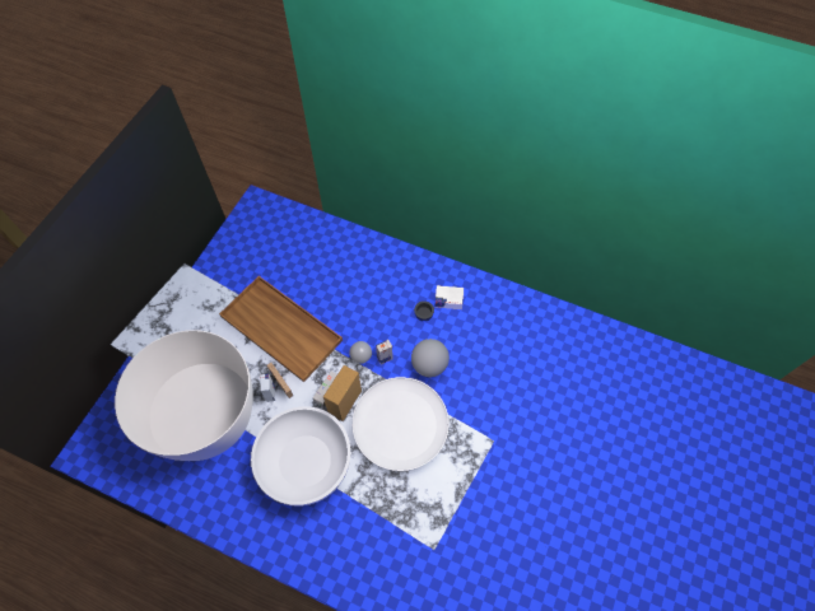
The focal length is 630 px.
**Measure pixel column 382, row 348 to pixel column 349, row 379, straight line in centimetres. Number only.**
9.3

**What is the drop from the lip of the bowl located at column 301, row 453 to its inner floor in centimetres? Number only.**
4.4

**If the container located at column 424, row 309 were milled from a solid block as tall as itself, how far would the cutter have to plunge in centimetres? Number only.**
1.3

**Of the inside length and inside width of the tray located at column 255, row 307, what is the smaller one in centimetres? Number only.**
9.9

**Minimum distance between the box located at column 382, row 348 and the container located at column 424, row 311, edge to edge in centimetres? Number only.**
8.3

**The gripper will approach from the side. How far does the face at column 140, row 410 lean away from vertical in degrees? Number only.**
13

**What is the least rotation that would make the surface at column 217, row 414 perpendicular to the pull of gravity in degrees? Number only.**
0

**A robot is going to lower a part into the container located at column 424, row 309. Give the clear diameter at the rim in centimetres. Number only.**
2.8

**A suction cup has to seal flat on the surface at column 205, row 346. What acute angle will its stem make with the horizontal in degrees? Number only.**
10

